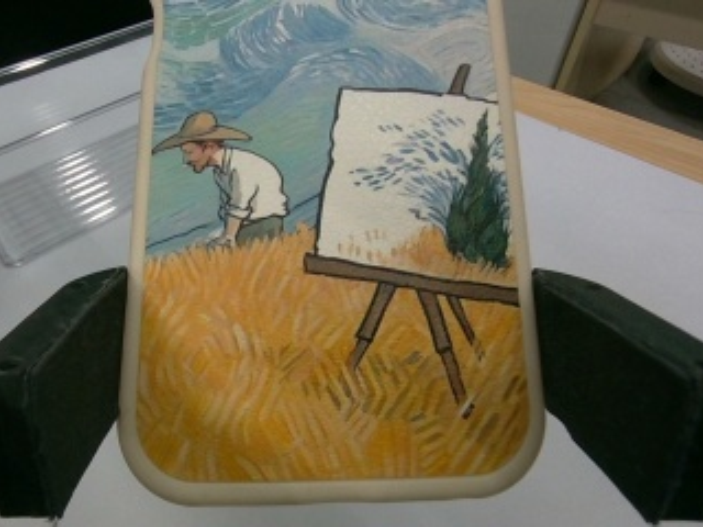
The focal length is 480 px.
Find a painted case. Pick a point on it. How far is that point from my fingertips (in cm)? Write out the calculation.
Where the fingertips would meet: at (322, 291), depth ≈ 11.2 cm
Painted case: at (332, 380), depth ≈ 8.2 cm
Forward = object depth − fingertip depth = 8.2 − 11.2 = -3.0 cm
Right of the fingertips ≈ -0.1 cm
Down from the fingertips ≈ 1.4 cm
Straight-line distance = √(forward² + right² + down²) = √((-3.0)² + (-0.1)² + 1.4²) = 3.3 cm
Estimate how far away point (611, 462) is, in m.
0.07
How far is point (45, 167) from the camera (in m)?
0.34
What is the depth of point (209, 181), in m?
0.09
